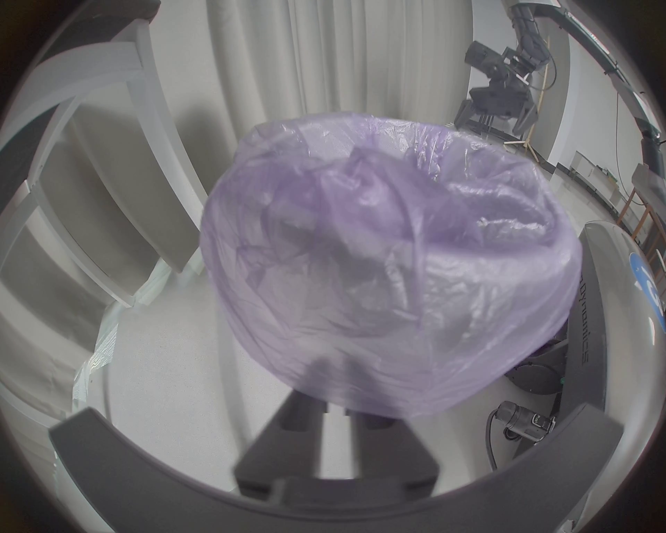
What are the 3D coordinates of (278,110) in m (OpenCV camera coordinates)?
(-0.119, -0.342, 0.308)

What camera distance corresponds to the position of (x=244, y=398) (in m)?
0.21

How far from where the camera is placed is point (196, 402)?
0.633ft

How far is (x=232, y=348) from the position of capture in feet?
0.84

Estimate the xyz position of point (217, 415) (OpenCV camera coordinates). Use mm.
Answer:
(-167, 218, 184)

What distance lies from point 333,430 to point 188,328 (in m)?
0.31

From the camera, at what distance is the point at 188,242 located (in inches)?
14.82

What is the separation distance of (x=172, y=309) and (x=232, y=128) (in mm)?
412

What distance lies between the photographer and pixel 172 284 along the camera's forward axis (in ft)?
1.16

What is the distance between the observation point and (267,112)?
0.30 meters

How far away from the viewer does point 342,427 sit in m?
0.18

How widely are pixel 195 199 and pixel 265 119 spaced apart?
29.8cm

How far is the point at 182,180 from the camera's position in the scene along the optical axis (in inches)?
5.25

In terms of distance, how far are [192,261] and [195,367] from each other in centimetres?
27.8

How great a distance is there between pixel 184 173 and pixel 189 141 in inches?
8.99

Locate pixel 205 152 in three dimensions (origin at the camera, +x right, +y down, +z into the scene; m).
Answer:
(-0.250, -0.224, 0.270)

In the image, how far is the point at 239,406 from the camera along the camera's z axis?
0.650ft
